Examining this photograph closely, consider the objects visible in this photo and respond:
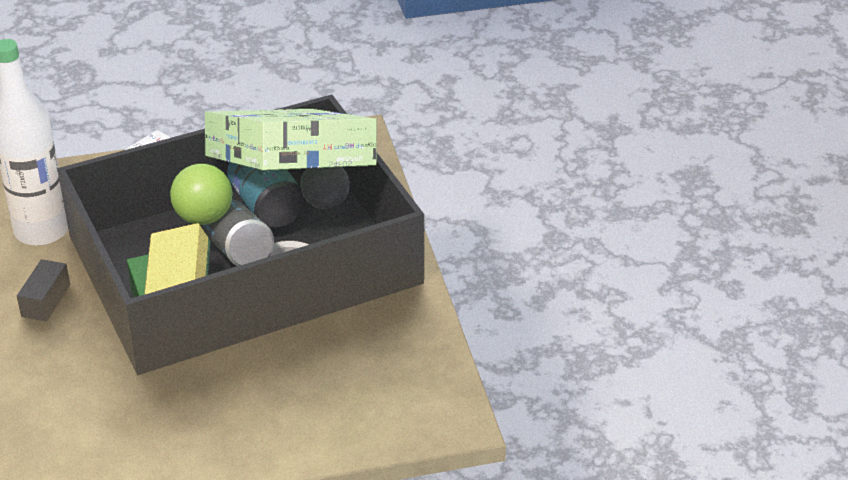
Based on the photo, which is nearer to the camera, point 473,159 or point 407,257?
point 407,257

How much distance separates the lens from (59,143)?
3.391 meters

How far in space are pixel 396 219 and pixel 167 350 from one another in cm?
33.4

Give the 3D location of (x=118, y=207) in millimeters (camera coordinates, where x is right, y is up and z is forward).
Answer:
(-422, 45, 2167)

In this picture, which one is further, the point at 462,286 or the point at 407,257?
the point at 462,286

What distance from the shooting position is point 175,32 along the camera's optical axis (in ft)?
12.242

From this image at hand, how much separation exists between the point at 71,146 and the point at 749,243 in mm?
1449

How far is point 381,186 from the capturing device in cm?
212.0

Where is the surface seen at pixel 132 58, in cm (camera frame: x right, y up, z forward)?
(-67.8, 42.2, 364.5)

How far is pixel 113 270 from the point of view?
6.349 ft

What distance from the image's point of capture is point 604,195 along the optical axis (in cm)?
326.1

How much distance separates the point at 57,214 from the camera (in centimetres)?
214.4

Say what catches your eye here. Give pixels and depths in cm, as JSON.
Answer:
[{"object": "bottle", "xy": [28, 157], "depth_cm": 206.2}]

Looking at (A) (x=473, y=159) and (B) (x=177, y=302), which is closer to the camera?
(B) (x=177, y=302)

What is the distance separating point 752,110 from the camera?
3496mm

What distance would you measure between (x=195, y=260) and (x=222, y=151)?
18.1 cm

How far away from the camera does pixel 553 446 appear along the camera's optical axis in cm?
272.4

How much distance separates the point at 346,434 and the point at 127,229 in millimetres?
497
